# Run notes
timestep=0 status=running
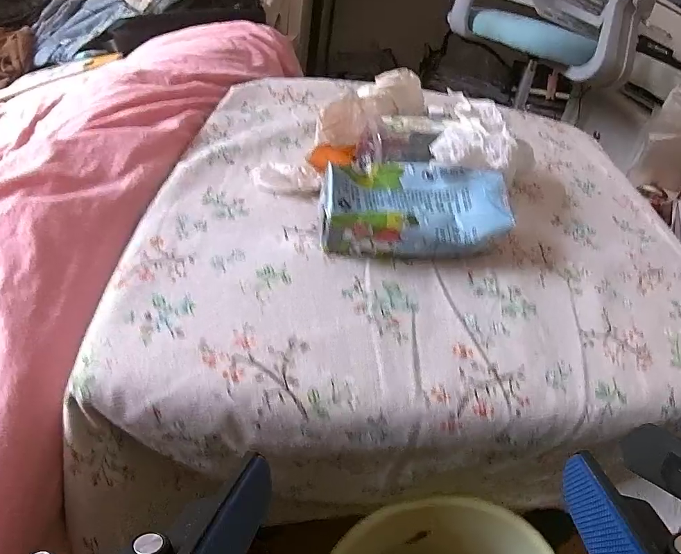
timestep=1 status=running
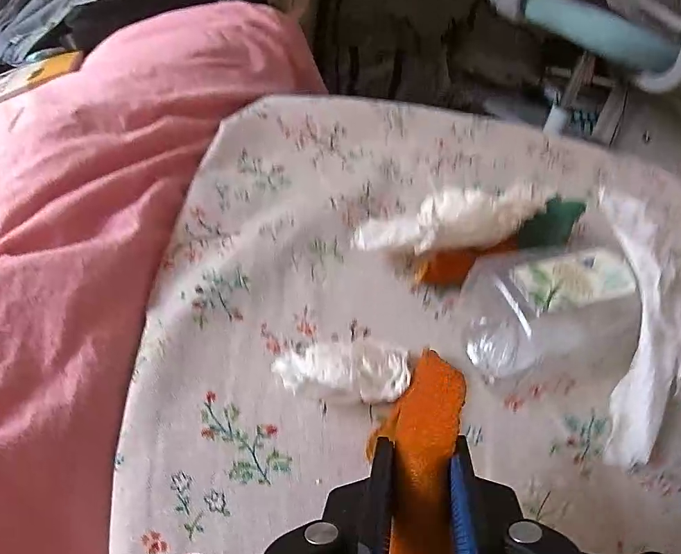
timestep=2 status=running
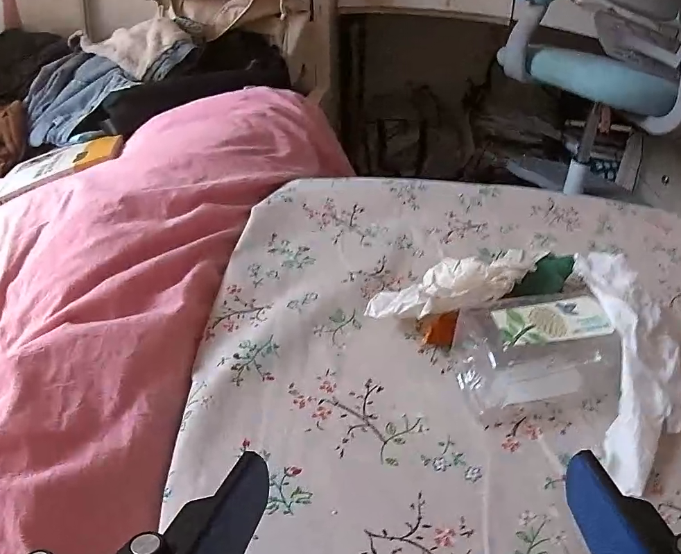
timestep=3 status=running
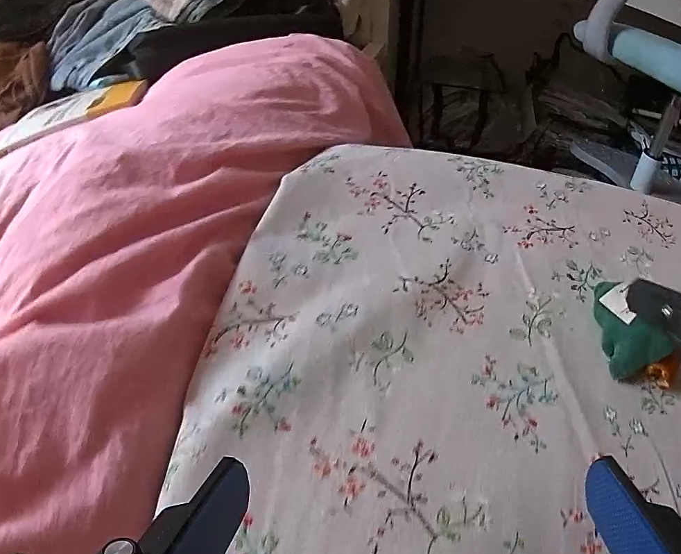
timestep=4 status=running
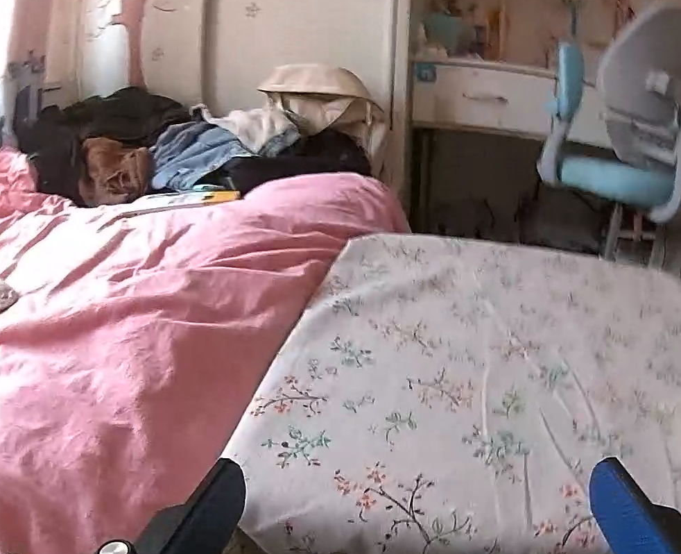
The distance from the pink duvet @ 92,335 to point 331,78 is 89.4 cm.
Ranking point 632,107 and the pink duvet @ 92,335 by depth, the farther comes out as point 632,107.
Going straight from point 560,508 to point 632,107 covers 86.7 cm.
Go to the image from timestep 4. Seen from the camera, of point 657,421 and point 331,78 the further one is point 331,78.
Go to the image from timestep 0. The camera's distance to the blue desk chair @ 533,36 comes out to 71.6 cm.
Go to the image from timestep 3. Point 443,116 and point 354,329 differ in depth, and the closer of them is point 354,329.
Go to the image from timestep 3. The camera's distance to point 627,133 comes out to 105.1 cm.
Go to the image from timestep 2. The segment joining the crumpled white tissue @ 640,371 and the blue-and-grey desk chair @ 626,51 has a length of 68.6 cm.
